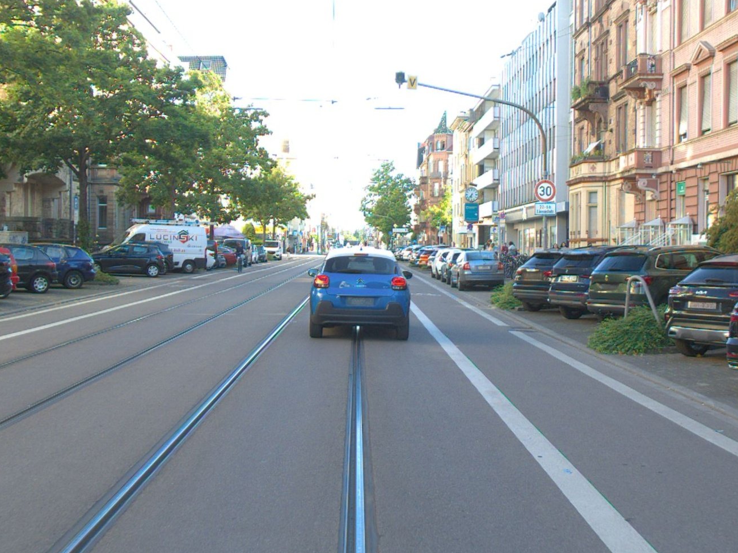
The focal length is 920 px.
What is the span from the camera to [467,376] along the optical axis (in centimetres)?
1140

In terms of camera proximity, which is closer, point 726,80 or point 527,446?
point 527,446

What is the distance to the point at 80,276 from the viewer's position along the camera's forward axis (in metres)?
31.7

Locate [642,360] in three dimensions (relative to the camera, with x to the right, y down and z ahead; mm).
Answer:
(4026, 1180, 13444)

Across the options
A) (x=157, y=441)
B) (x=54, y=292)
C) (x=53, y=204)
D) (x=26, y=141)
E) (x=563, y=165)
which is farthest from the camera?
(x=563, y=165)

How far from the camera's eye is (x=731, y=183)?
105 ft

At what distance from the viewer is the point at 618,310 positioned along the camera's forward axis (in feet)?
57.8

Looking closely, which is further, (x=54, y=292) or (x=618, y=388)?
(x=54, y=292)

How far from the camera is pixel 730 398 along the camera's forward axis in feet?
33.0

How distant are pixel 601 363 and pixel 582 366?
23.7 inches

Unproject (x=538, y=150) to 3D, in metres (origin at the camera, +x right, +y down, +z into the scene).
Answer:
(12.11, -8.56, 64.95)

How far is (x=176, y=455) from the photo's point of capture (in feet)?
22.6

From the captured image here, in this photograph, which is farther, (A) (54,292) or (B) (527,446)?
(A) (54,292)

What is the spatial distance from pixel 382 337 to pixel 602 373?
459 cm

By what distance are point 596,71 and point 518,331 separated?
1349 inches

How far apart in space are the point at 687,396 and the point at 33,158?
27349 mm

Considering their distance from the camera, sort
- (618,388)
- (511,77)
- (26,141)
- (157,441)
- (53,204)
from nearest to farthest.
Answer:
(157,441)
(618,388)
(26,141)
(53,204)
(511,77)

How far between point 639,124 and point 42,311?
28186 mm

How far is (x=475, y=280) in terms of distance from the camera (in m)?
34.2

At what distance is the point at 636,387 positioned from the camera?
11.0 meters

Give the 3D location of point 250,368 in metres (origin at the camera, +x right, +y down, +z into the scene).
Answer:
(-1.51, 1.12, 11.71)

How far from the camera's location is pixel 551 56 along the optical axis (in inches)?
2406

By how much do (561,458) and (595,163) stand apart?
1628 inches
